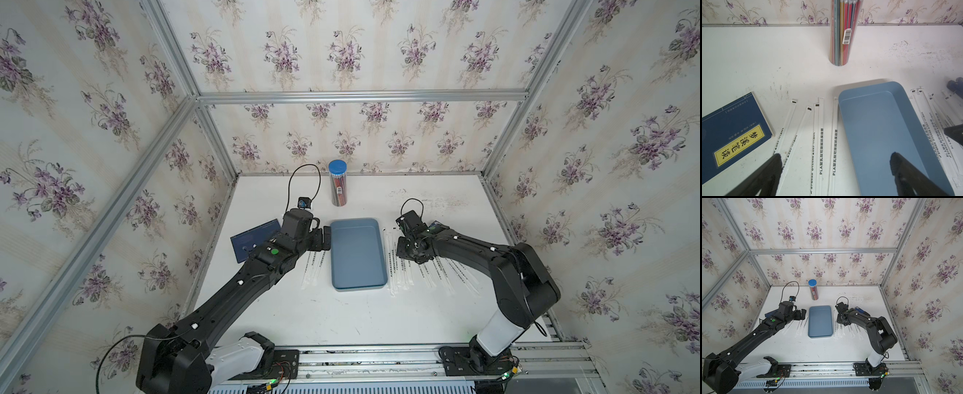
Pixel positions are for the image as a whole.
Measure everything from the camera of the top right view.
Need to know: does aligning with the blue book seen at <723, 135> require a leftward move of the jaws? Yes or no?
Yes
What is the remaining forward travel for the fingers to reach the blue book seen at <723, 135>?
11.4 cm
